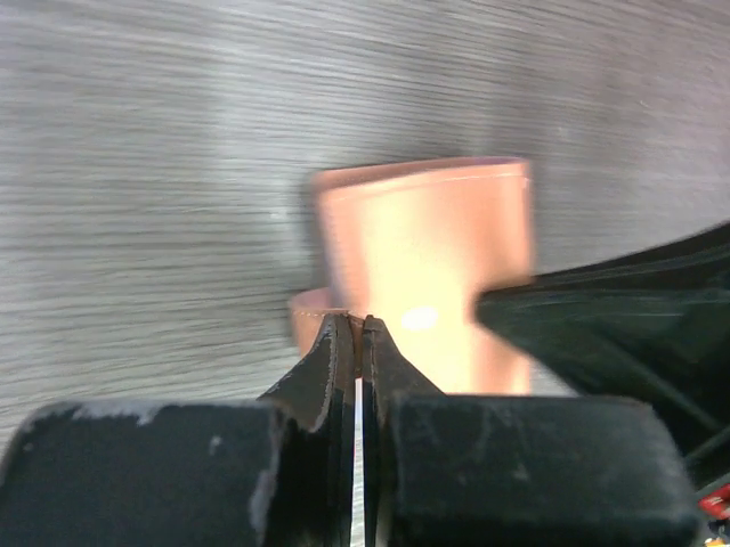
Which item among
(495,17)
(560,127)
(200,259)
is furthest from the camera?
(560,127)

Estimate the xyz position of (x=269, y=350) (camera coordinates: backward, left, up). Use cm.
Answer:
(-16.7, 3.6, -2.8)

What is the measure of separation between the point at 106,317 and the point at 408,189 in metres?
0.107

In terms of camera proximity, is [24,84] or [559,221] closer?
[24,84]

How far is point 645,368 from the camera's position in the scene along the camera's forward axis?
13.9cm

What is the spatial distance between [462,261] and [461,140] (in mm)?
52

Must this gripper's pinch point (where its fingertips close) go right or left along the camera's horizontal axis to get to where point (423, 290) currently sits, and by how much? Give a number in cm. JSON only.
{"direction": "right", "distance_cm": 2.4}

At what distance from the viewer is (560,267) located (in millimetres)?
222

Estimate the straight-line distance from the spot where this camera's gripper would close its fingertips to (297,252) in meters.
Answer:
0.037

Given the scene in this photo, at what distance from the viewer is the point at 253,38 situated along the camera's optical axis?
13.9cm

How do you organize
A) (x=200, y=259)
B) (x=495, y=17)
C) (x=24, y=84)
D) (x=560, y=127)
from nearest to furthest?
(x=24, y=84), (x=200, y=259), (x=495, y=17), (x=560, y=127)

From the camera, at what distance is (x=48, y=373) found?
13.7 centimetres

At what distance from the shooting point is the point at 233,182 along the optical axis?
0.147 meters

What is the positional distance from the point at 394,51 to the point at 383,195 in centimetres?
5.3

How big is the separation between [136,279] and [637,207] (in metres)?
0.240

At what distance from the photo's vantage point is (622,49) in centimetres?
20.5

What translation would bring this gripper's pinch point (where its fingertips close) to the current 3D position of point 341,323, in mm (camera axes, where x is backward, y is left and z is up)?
(9, 4, 3)

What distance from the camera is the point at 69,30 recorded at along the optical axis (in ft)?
0.393

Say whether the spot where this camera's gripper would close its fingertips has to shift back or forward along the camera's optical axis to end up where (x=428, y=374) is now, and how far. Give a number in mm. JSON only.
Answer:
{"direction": "forward", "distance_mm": 24}

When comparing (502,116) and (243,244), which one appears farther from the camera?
(502,116)

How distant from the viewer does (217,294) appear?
154 mm

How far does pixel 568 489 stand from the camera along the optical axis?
3.0 cm

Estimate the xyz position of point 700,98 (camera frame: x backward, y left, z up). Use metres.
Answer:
(-0.236, -0.178, 0.095)

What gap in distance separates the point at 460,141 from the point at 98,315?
14.5 centimetres

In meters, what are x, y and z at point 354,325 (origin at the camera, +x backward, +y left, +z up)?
(-0.144, 0.004, -0.016)

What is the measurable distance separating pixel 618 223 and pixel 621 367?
0.117 m
